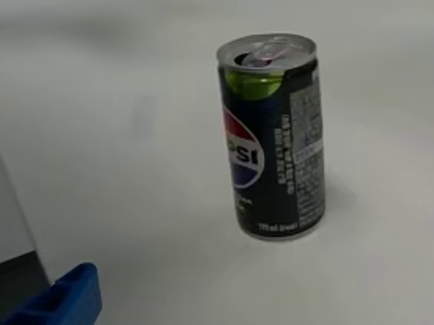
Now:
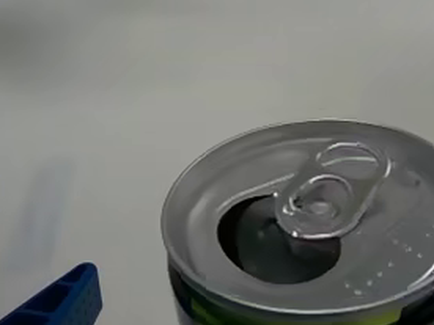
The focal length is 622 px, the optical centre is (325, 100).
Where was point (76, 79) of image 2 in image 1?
[155, 53]
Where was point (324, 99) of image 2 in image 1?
hidden
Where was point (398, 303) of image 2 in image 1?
[284, 69]
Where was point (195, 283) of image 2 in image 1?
[226, 65]
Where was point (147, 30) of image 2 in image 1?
[200, 27]
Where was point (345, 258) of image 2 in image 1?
[272, 62]
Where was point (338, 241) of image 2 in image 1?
[271, 59]
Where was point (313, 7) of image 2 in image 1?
[315, 15]
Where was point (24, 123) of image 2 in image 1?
[126, 75]
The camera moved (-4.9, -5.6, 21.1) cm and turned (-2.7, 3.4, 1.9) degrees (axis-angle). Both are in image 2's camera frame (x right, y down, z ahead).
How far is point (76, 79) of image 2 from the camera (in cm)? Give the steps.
In image 1: (155, 53)
Lens distortion: small
Corrected for the turn = (155, 53) rotated by (2.7, -3.4, -1.9) degrees = (112, 29)
Shift in y = 29 - 79 = -50 px
Pixels from centre = 29 - 100 = -71 px
Depth = (focal length * move down - pixels from centre * move ahead) / shift = (622 * (-5.6) - (-71) * 21.1) / (-50) = (-3483.2 - (-1498.1)) / (-50) = -1985.1 / (-50) = 39.7 cm
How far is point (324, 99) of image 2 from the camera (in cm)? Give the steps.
In image 1: hidden, so can't triangulate
Estimated depth ≈ 35.8 cm
